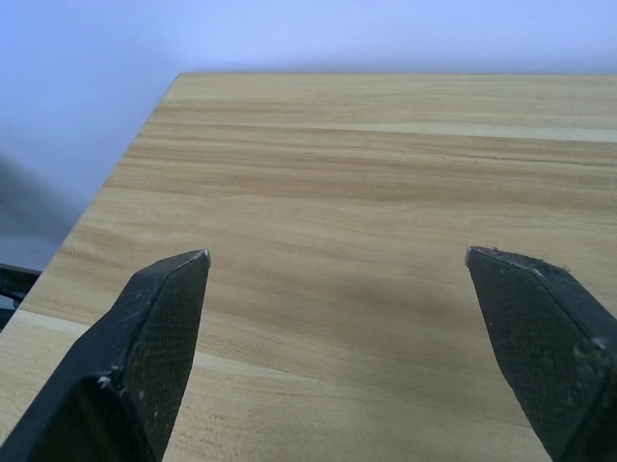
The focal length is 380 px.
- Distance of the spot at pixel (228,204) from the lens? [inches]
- 8.6 inches
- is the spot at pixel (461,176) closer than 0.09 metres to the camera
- No
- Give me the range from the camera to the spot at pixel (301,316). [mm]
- 171 millimetres
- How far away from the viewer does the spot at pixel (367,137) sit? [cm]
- 24.3 centimetres
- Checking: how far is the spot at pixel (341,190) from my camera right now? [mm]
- 216 millimetres
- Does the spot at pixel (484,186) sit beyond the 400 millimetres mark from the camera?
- No
